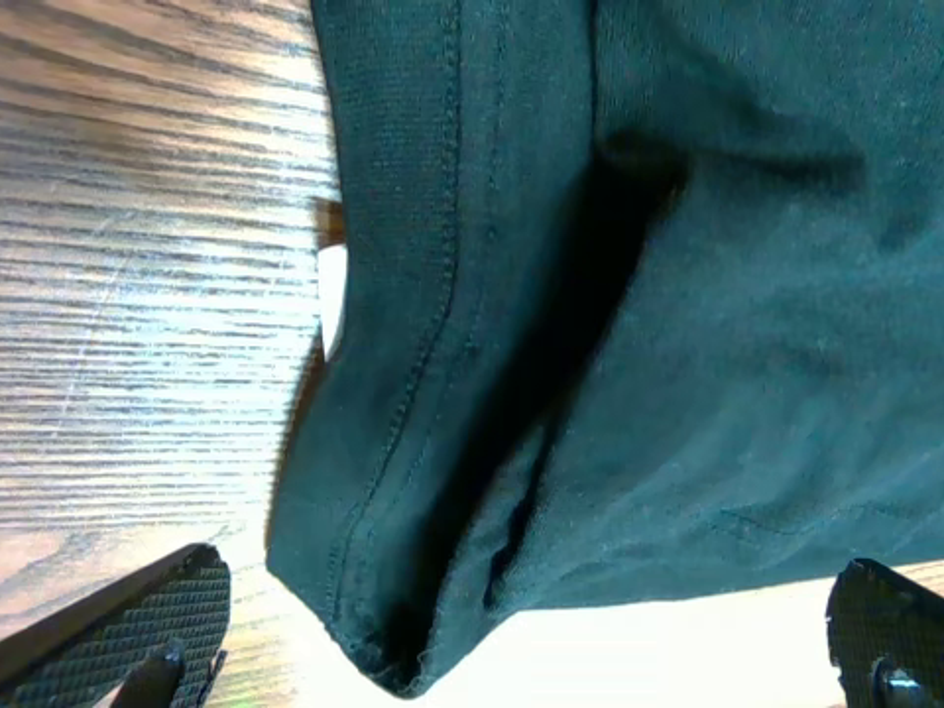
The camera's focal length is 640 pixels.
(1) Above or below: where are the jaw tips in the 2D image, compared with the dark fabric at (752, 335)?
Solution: below
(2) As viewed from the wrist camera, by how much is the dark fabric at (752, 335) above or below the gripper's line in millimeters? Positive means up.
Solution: 19
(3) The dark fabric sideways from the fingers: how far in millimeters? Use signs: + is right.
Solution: 45
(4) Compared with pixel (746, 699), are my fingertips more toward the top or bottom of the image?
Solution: top
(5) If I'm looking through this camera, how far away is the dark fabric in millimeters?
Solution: 130
